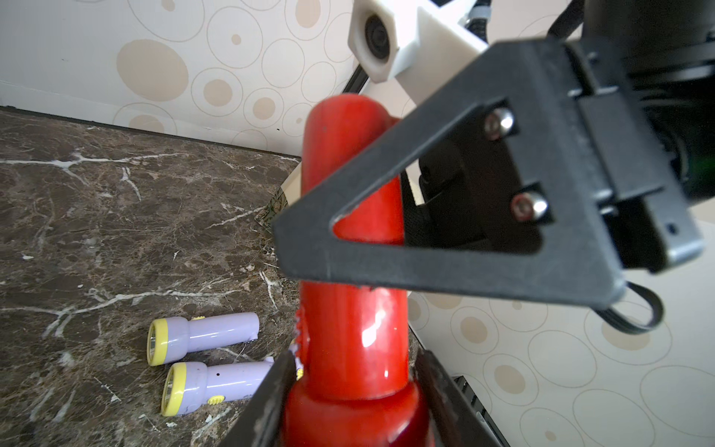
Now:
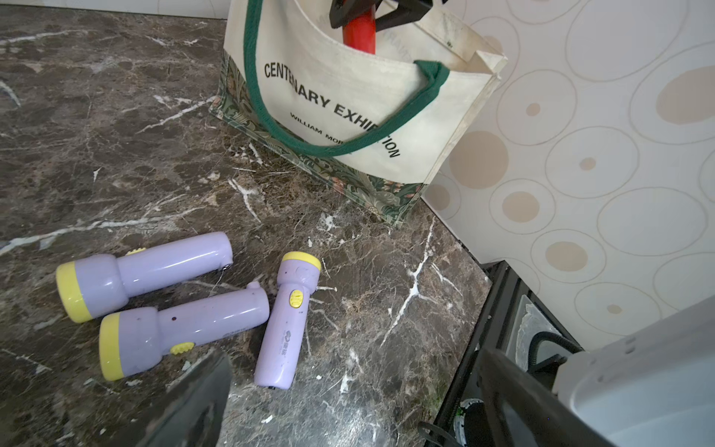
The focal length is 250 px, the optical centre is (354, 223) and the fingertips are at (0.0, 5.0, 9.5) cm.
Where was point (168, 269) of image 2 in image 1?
[217, 335]
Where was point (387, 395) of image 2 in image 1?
out of view
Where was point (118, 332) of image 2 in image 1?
[186, 376]
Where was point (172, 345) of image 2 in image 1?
[210, 396]
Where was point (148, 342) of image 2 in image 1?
[200, 389]
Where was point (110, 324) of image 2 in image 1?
[181, 369]
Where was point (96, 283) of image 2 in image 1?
[177, 337]
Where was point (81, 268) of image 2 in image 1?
[171, 323]
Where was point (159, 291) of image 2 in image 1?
[202, 351]
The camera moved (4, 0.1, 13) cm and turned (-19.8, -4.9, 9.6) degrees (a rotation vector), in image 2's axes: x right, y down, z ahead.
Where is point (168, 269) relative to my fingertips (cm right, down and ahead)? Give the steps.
Same point in image 1: (217, 335)
Lens distortion: small
With the camera's turn undone = (217, 335) rotated by (19.8, 4.9, -9.6) degrees = (266, 256)
Parallax in x = 266 - 168 = 98 px
Pixels from centre = 266 - 354 = -88 px
Depth = (focal length × move right - pixels from centre × move ahead) / parallax = (250 × 4 - (-88) × 13) / 98 = (1000 - (-1144)) / 98 = 2144 / 98 = 21.9 cm
Right of the camera ≈ -16.3 cm
Down from the camera ≈ 3.8 cm
From the fingertips = (right, down, depth) - fingertips = (-16.3, 3.8, 21.9) - (0.0, 5.0, 9.5) = (-16.3, -1.2, 12.4) cm
Would the fingertips close on that exact spot? no
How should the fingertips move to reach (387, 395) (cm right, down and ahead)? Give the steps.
Same point in image 1: out of view, so can't triangulate
Depth ≈ 28.7 cm
Right of the camera ≈ 3.8 cm
Down from the camera ≈ 18.5 cm
From the fingertips = (right, down, depth) - fingertips = (3.8, 18.5, 28.7) - (0.0, 5.0, 9.5) = (3.8, 13.5, 19.2) cm
Would the fingertips close on that exact spot? no
